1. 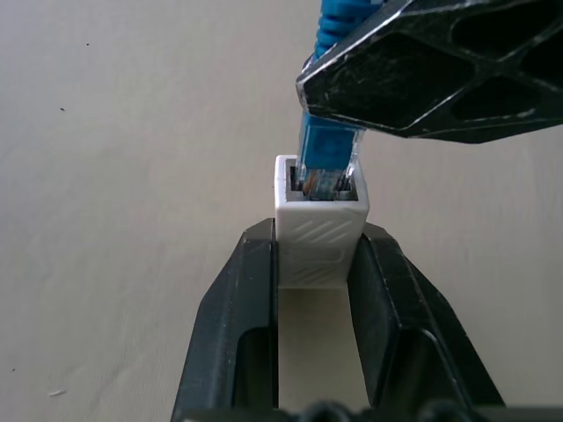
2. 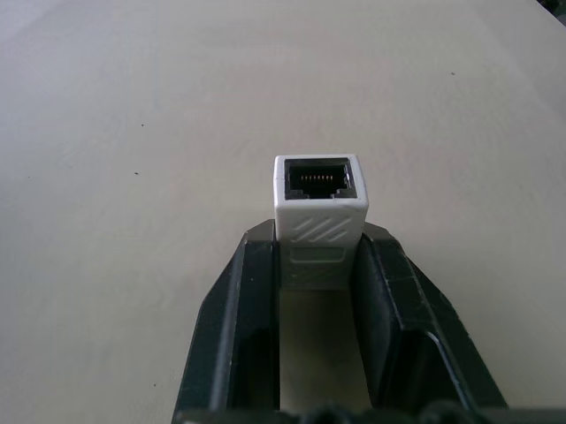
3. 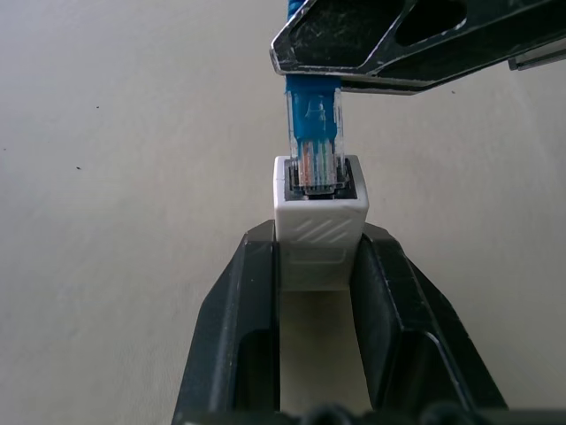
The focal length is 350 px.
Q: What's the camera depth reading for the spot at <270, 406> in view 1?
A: Approximately 6.5cm.
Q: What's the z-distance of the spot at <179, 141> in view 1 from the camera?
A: It's about 12.2cm away.
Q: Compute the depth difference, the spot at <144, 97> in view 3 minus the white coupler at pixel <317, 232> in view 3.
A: 6.2cm behind.
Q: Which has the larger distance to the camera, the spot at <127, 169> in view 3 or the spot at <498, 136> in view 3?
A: The spot at <498, 136> in view 3, by depth.
